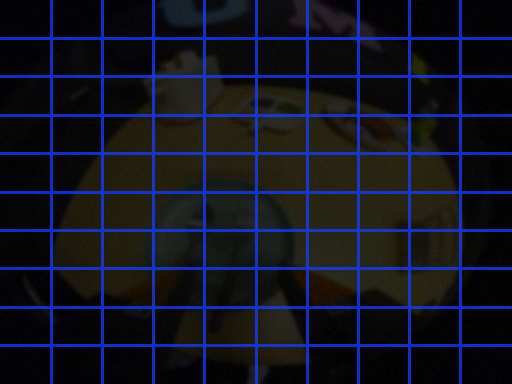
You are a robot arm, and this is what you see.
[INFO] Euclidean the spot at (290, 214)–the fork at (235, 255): 10.2 centimetres
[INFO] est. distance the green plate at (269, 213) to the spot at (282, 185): 6.4 centimetres
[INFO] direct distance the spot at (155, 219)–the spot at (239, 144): 22.1 centimetres
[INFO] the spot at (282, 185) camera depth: 27.5 centimetres
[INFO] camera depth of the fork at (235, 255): 20.8 centimetres
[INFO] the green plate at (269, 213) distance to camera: 23.8 centimetres
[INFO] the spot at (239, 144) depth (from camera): 33.3 centimetres
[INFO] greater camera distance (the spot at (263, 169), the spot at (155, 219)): the spot at (263, 169)
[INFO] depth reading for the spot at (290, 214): 24.7 centimetres
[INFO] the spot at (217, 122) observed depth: 38.3 centimetres
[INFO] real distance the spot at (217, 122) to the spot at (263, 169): 19.9 centimetres
